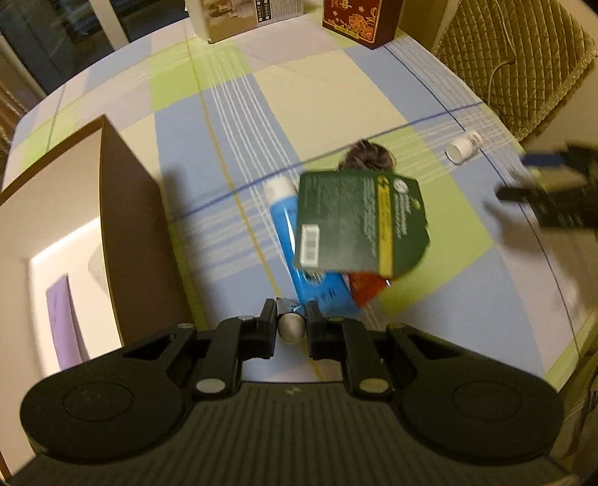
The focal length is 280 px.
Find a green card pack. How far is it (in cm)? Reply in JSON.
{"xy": [358, 220], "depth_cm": 20.7}
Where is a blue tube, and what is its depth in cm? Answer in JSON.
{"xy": [327, 289], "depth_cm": 21.0}
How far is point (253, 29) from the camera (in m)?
0.332
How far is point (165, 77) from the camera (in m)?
0.296
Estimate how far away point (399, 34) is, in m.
0.338
